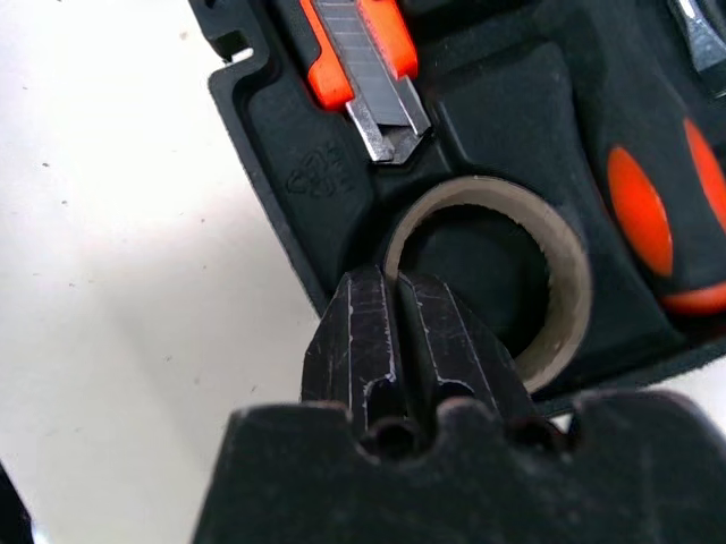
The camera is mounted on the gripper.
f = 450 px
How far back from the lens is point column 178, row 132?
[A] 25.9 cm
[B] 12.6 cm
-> B
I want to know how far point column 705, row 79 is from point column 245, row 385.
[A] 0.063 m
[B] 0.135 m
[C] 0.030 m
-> B
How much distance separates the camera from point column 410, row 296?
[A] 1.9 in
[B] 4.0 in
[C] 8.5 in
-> B
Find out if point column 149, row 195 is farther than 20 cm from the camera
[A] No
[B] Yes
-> A
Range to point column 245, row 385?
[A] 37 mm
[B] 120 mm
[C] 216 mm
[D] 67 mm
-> B
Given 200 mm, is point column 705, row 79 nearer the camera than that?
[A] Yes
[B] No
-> A
